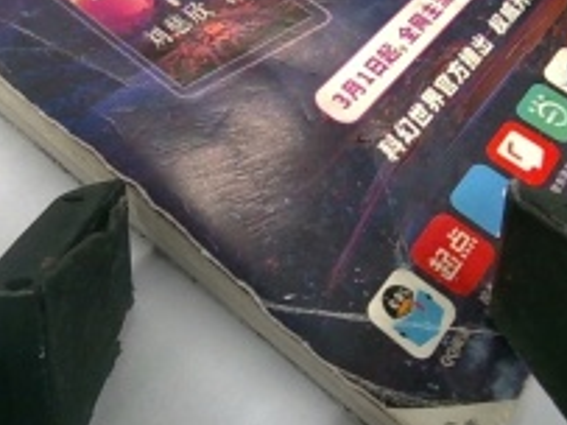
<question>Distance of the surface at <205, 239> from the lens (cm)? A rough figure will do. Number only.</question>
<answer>9</answer>
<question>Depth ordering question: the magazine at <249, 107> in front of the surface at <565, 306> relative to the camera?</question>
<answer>No.</answer>
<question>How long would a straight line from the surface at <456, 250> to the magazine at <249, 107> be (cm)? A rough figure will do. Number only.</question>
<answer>4</answer>
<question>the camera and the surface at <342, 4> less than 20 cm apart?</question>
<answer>Yes.</answer>
